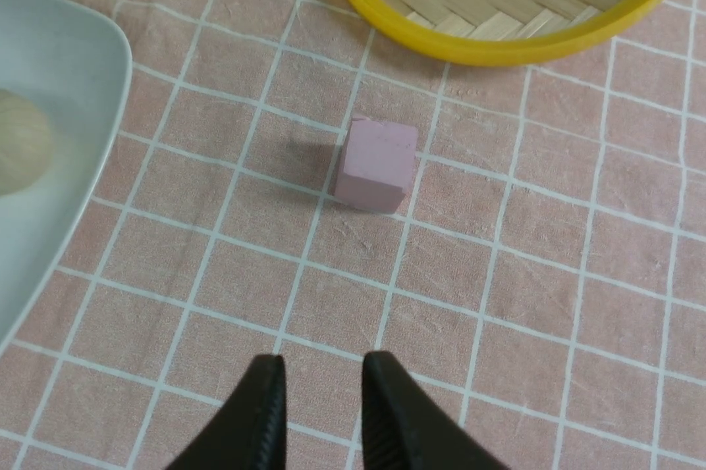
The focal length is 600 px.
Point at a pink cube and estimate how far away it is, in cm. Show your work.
Position in the image: (373, 185)
Opposite edges: (368, 209), (386, 122)
Apparent size = √((386 - 368)² + (209 - 122)²) = 89 px
True size ≈ 4.6 cm
Depth = focal length × true size / apparent size = 600 × 4.6 / 89 = 31.0 cm
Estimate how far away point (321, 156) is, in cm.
32.9
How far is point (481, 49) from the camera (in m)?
0.330
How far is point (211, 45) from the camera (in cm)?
34.5
